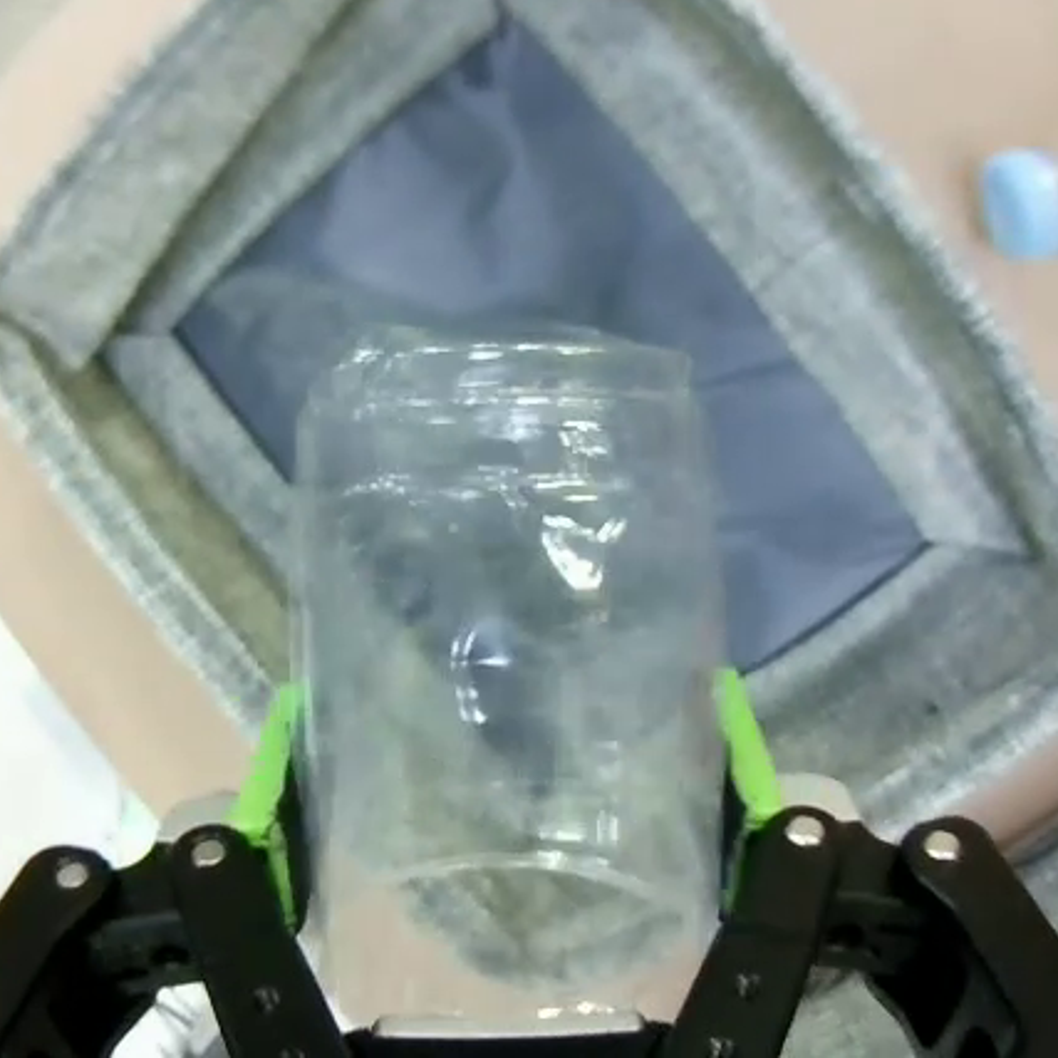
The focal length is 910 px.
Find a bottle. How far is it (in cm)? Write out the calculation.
Position in the image: (501, 615)
Edge pixels: (299, 678), (713, 686)
Size in pixels = sqrt((713 - 299)**2 + (686 - 678)**2) = 414 px
Actual size ~ 5.3 cm
Distance = focal length * actual size / size in pixels = 910 * 5.3 / 414 = 11.6 cm
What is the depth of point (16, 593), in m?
0.353
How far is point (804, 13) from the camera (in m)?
0.247
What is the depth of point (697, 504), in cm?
11.3
